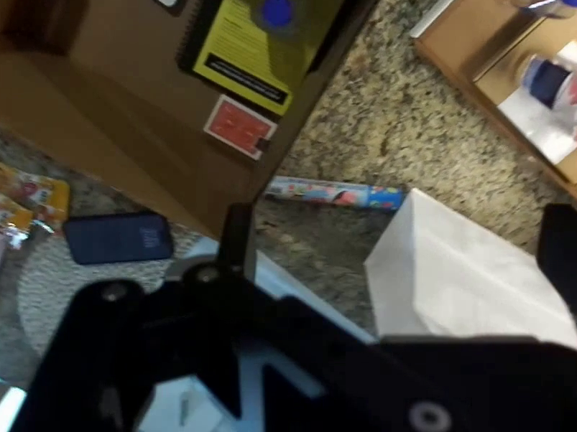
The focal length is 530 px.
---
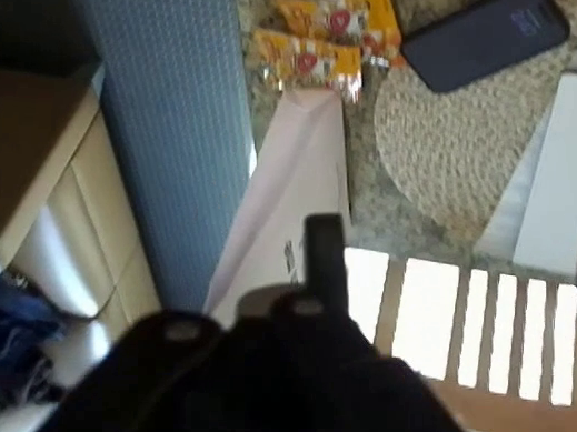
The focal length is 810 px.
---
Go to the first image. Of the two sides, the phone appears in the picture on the left.
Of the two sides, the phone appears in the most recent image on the right.
